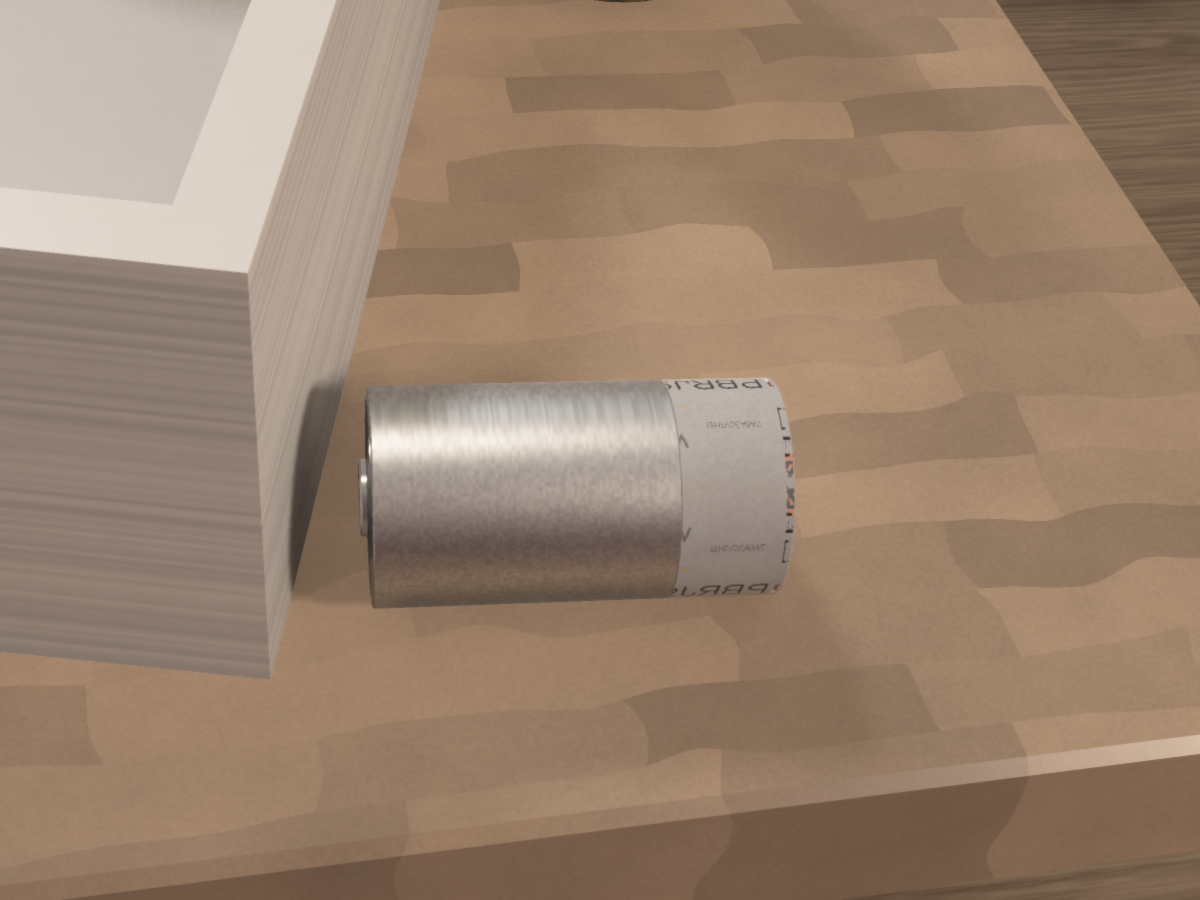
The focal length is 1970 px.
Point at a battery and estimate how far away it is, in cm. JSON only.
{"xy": [575, 491], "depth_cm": 27.9}
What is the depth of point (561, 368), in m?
0.34
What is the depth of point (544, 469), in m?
0.28
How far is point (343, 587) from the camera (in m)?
0.30
